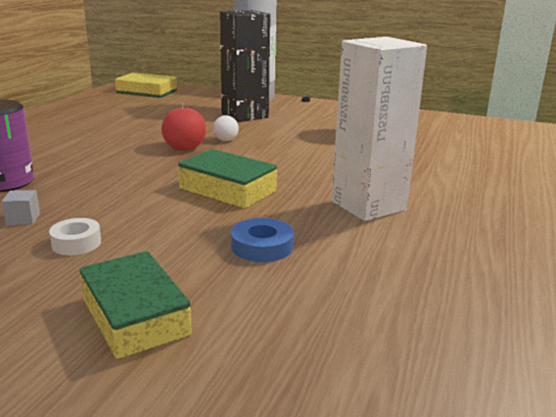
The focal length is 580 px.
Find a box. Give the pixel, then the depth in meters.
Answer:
(377, 124), 0.667 meters

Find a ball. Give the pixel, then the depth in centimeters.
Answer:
[225,128], 96.1 centimeters

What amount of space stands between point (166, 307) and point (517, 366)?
28.8cm

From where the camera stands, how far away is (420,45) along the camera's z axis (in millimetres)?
659

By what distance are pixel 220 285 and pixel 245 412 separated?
17.2 cm

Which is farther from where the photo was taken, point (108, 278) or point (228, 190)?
point (228, 190)

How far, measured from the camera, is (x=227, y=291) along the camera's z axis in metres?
0.566

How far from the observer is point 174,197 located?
0.769 meters

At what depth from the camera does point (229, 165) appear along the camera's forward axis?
77.1 centimetres

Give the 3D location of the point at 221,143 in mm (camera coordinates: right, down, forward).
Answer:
(-95, -110, 978)

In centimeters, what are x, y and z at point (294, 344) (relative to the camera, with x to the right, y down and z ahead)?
(1.4, 11.4, 49.5)

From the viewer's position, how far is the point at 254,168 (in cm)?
76.4

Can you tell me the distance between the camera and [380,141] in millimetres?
679

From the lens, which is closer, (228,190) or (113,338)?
(113,338)

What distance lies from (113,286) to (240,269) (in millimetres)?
144

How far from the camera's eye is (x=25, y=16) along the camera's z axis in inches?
48.75

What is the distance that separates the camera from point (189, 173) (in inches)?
30.43

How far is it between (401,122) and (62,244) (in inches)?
16.02
